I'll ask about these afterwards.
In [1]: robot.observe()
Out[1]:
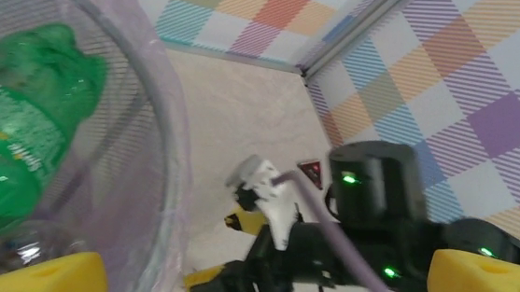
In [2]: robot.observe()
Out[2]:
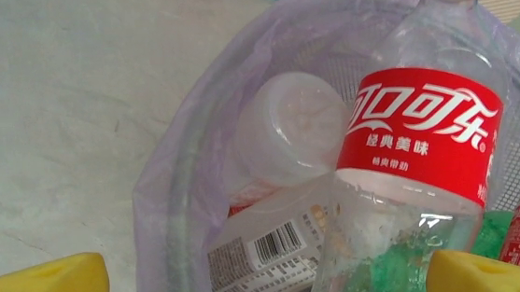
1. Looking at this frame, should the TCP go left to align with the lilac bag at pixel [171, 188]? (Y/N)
Y
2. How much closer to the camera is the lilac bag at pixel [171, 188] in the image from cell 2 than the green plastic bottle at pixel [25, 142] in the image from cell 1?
0.040 m
